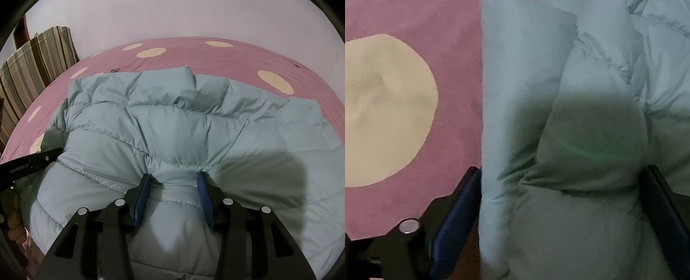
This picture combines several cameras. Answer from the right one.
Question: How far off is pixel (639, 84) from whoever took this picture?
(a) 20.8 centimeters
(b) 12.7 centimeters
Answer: b

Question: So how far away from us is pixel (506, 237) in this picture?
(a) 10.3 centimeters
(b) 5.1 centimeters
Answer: a

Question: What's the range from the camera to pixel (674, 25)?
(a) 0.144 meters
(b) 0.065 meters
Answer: a

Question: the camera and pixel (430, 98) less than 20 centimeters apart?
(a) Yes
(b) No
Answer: a

